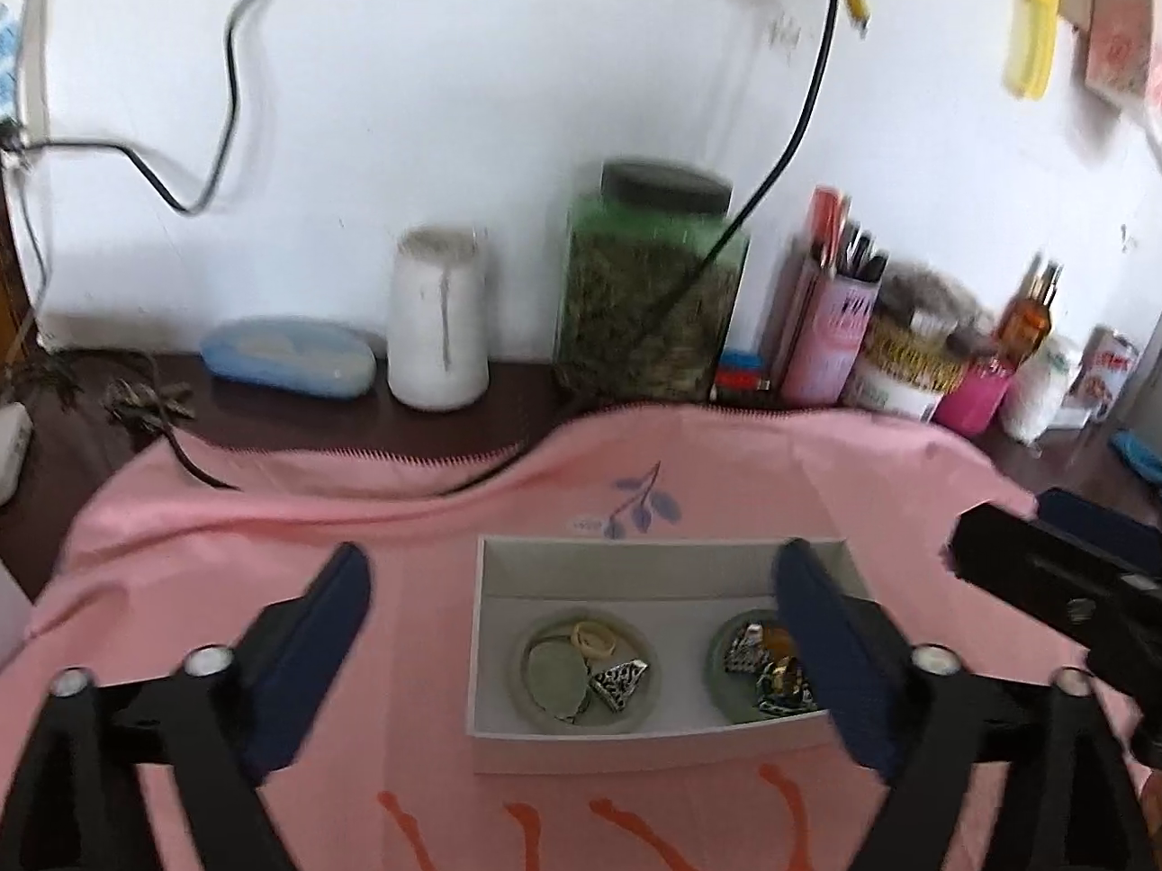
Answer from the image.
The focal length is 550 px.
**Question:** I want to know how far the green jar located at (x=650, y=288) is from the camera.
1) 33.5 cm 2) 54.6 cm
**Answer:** 1

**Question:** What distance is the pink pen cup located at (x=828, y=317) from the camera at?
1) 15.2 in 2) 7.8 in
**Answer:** 1

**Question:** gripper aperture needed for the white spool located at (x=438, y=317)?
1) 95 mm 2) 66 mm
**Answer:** 2

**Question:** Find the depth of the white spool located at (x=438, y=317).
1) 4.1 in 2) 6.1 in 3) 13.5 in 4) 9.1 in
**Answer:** 3

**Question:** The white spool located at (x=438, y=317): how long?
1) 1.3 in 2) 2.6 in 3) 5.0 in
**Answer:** 3

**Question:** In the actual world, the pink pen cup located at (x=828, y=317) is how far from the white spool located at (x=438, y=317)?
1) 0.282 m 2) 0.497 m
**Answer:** 1

